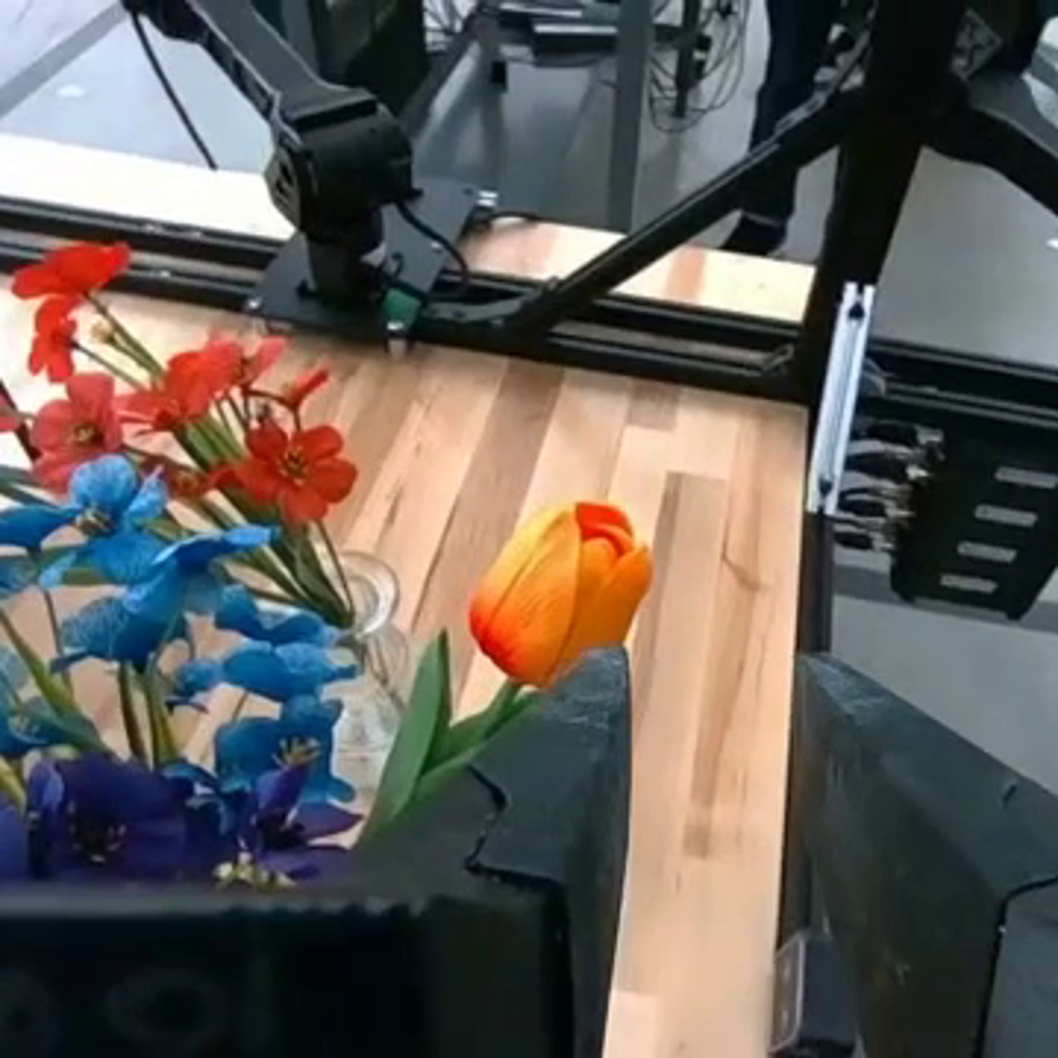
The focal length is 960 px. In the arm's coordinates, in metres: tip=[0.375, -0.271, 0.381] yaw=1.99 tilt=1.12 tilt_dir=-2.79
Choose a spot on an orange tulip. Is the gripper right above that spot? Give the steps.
Orange tulip: pixel (568, 589)
Where the gripper would land: below the image
Gap right in the image ≈ -0.017 m
Gap up in the image ≈ 0.067 m
Image right, in the arm's axes = (cos(yaw), sin(yaw)) = (cos(1.99), sin(1.99)) = (-0.407, 0.913)
Image up, in the arm's axes = (-sin(yaw), cos(yaw)) = (-0.913, -0.407)
Move = gap right * image right + gap up * image up = -0.017 * (-0.407, 0.913) + 0.067 * (-0.913, -0.407) = (-0.054, -0.043) m
Target = tip + move = (0.375, -0.271) + (-0.054, -0.043) = (0.321, -0.314) m
Length of the move = sqrt((-0.054)^2 + (-0.043)^2) = 0.069 m
Lined up (within 0.02 m)? 0.069 >= 0.02, so no
